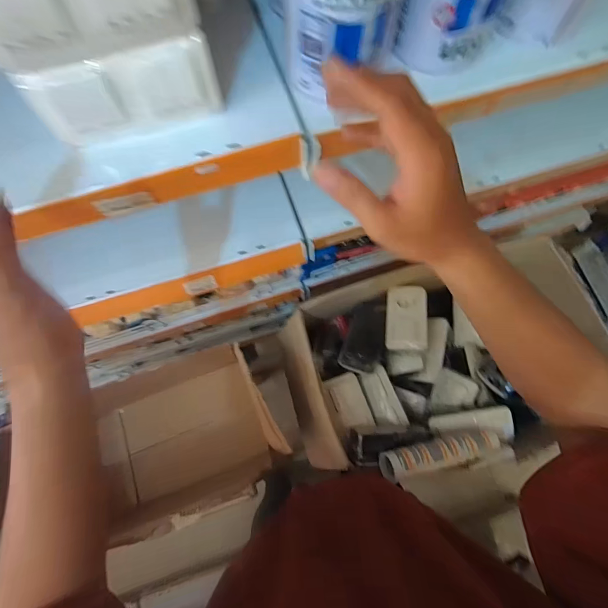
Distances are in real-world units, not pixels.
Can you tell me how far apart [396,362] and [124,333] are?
0.591 metres

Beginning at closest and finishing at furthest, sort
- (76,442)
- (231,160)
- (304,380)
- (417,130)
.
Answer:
(417,130) → (76,442) → (231,160) → (304,380)

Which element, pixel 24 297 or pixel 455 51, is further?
pixel 455 51

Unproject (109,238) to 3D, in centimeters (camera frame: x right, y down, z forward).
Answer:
(-31.5, -10.7, 54.6)

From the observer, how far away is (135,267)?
59.0 centimetres

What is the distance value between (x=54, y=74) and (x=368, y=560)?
483mm

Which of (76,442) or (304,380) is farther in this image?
(304,380)

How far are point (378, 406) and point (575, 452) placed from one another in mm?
423

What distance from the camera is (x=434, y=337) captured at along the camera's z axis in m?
0.755

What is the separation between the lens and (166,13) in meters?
0.239

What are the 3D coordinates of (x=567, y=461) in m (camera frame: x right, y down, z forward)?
(0.224, 0.134, 0.287)

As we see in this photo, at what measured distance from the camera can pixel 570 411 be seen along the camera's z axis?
288 mm

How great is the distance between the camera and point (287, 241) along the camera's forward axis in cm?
53.8

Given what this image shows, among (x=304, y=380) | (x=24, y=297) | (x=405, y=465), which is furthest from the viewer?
(x=304, y=380)

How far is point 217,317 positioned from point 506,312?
2.025 ft

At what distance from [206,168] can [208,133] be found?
85 mm

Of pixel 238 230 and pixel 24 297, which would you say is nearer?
pixel 24 297

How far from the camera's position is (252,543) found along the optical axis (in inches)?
18.20

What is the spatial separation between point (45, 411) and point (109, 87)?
0.259m

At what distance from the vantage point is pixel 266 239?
1.793ft

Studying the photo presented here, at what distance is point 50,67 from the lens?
0.250m

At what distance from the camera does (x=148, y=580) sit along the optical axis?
1274 mm

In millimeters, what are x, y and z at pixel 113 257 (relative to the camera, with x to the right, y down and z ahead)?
(-321, -78, 566)
